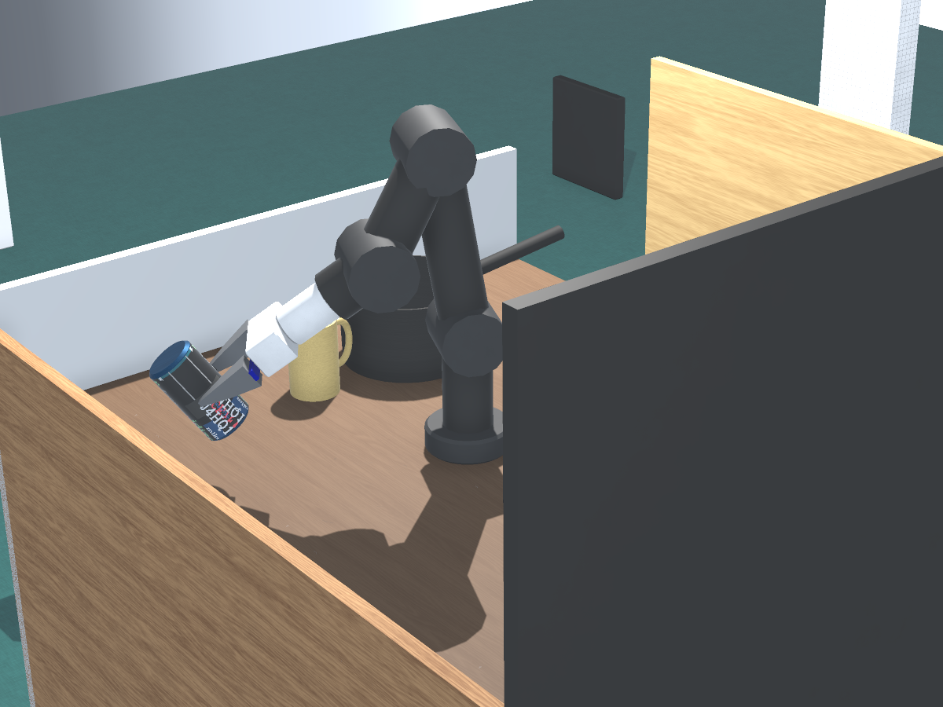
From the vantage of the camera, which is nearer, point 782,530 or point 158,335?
point 782,530

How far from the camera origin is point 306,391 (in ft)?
8.456

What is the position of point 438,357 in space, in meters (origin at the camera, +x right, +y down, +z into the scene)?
(-0.046, 0.005, 2.627)

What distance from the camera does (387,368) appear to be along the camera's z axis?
2626mm

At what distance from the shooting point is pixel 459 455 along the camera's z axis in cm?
240.5

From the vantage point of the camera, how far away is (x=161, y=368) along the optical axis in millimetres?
2292

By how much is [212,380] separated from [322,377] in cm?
28.6

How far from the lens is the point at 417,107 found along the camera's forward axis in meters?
2.290

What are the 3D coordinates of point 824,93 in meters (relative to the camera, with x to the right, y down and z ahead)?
(0.840, -0.619, 4.403)

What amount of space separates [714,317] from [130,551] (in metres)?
0.946

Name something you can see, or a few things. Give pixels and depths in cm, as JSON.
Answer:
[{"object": "mug", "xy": [319, 364], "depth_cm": 256.1}]

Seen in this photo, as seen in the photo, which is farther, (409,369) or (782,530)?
(409,369)

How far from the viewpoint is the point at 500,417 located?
2458mm

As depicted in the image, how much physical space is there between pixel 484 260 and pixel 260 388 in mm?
383

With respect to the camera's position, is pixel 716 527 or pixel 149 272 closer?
pixel 716 527

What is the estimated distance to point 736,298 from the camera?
1.667 metres

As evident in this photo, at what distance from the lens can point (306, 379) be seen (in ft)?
8.430

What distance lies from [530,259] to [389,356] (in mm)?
2872
